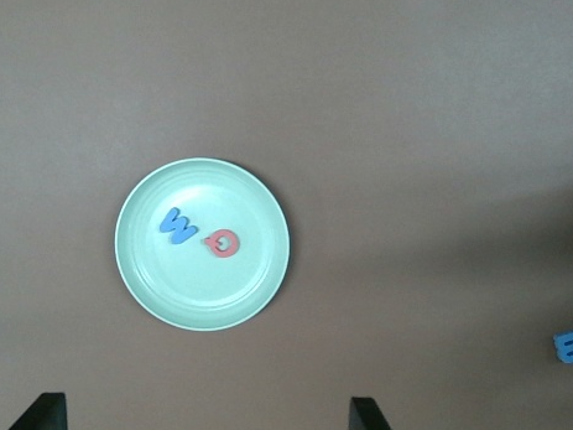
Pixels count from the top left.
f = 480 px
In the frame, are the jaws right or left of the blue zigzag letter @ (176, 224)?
Right.

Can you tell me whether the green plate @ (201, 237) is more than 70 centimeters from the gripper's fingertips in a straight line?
No.

